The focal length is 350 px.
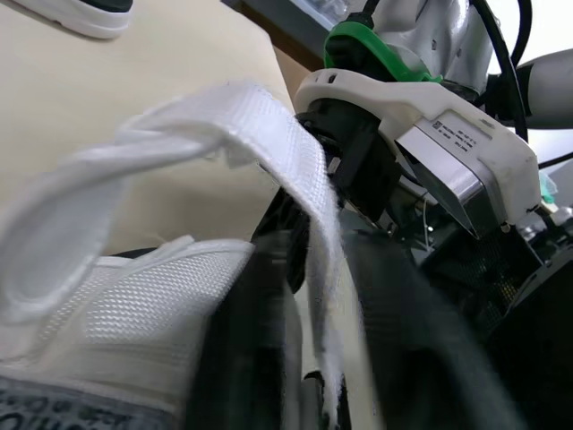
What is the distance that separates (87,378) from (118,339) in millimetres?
11

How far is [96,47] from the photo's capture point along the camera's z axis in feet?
0.812

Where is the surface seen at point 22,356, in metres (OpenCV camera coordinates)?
(-0.065, 0.034, 0.085)

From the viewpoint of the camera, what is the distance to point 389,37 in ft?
0.520

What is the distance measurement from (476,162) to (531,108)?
0.227 m

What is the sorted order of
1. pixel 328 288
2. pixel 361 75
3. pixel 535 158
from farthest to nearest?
pixel 361 75, pixel 535 158, pixel 328 288

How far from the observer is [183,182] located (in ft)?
0.718

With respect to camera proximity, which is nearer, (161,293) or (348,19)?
(161,293)

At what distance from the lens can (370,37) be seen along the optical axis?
0.150 meters

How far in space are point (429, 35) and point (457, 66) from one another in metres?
0.043

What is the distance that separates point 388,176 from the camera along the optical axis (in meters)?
0.163

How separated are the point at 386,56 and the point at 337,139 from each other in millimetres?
41

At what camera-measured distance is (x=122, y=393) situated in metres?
0.080

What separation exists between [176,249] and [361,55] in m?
0.117

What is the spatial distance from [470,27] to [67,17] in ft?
0.806

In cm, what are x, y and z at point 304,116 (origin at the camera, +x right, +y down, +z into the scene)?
(0.8, -4.6, 16.3)

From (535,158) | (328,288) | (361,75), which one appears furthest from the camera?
(361,75)

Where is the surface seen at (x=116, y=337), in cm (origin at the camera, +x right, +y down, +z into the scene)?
(-4.0, 2.9, 8.2)

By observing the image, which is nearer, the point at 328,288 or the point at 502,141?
the point at 328,288

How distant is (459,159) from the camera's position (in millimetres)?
117

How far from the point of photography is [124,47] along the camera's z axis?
0.269 m

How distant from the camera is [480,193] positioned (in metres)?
0.115

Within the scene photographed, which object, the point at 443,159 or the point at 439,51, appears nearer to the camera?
the point at 443,159
